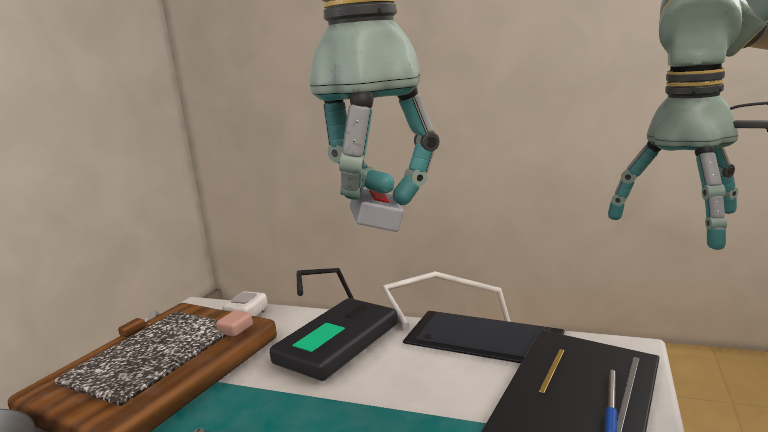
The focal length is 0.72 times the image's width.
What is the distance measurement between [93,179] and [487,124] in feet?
5.618

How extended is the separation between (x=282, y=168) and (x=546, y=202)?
1.290m

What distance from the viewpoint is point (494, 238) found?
2528mm

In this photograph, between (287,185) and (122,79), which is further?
(287,185)

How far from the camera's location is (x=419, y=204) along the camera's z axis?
260.4 cm

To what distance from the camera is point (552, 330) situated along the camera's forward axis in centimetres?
109.0

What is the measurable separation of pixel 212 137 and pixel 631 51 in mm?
2002

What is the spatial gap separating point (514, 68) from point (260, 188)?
140.0 cm

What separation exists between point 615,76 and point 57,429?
210.2 centimetres

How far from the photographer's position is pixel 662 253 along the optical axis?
7.539 feet

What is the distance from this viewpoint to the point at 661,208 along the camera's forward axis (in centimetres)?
224.7

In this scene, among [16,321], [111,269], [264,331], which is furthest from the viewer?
[111,269]

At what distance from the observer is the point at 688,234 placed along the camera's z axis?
7.354 ft

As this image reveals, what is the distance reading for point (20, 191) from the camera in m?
2.092

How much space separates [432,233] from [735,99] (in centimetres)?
131.6

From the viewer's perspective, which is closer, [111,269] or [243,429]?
[243,429]

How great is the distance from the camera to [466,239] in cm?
257.6

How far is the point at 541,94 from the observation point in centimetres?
227.4

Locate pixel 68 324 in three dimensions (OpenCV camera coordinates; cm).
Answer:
(-130.4, 44.8, 229.8)

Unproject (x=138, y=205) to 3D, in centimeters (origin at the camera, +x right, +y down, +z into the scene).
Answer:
(-116.5, -5.0, 263.8)

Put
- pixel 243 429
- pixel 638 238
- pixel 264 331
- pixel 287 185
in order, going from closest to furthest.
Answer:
pixel 243 429 → pixel 264 331 → pixel 638 238 → pixel 287 185

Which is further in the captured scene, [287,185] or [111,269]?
[287,185]

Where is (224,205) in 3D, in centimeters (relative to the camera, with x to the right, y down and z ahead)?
(-85.9, -5.7, 299.5)
